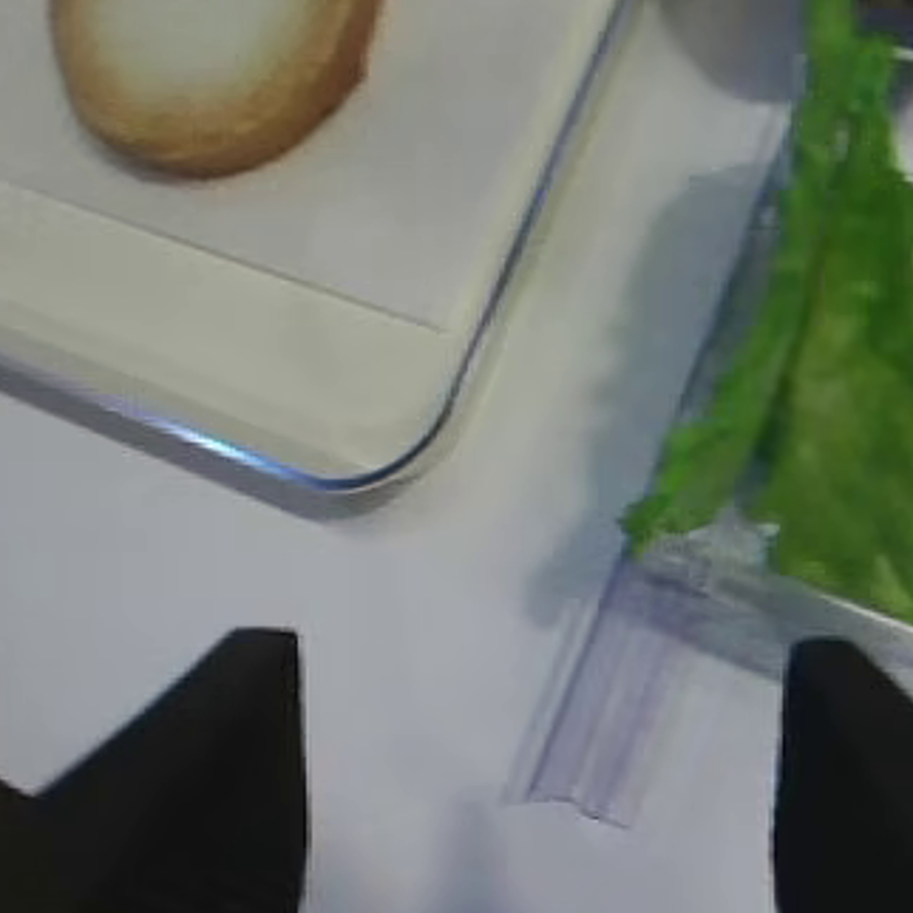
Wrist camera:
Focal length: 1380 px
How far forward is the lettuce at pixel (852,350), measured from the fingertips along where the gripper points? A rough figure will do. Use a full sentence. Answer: Looking down the gripper's axis, the fingertips are behind the lettuce at pixel (852,350) by 12 cm.
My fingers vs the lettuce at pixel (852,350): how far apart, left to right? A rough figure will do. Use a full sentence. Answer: The arm's lateral step to align the jaws with the lettuce at pixel (852,350) is 5 cm right.
